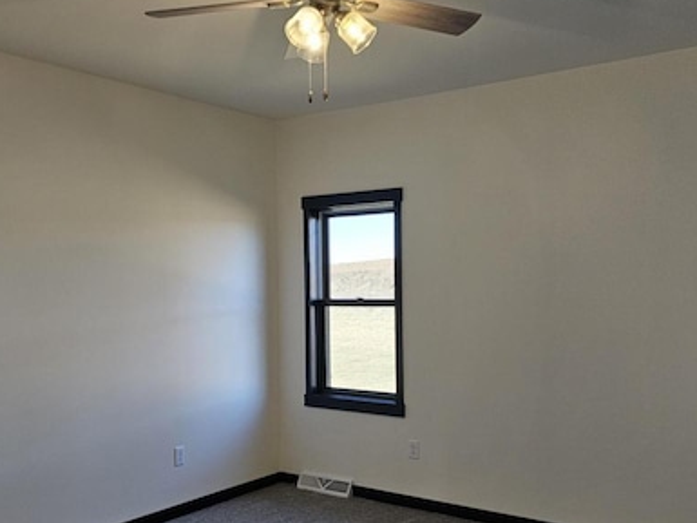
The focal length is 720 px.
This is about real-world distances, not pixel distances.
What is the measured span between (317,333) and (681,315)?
8.07 feet

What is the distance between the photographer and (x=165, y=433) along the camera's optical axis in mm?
4408

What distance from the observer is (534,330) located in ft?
13.9

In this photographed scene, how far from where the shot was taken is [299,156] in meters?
5.28

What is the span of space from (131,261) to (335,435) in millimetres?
1902

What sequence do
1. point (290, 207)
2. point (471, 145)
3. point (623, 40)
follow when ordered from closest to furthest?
1. point (623, 40)
2. point (471, 145)
3. point (290, 207)

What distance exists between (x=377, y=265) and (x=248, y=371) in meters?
1.20

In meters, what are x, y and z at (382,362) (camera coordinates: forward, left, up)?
(4.97, -0.24, -0.71)

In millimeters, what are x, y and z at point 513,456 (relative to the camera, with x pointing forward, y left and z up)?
(4298, -994, -1186)

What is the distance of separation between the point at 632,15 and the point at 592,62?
28.2 inches

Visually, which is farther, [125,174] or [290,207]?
[290,207]

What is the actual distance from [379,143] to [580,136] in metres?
1.33

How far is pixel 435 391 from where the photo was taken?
4601mm

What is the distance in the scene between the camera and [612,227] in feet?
13.2

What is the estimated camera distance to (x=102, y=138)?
163 inches

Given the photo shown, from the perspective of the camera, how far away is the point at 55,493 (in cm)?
379

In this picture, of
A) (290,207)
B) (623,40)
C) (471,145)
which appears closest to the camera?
(623,40)

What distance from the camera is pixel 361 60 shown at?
12.8 ft

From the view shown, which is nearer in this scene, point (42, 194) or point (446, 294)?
point (42, 194)

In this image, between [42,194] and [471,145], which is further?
[471,145]

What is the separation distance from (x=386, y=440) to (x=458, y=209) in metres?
1.62

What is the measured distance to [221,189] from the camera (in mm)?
4930

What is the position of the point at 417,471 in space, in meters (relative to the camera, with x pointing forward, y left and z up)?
(4.66, -0.45, -1.39)
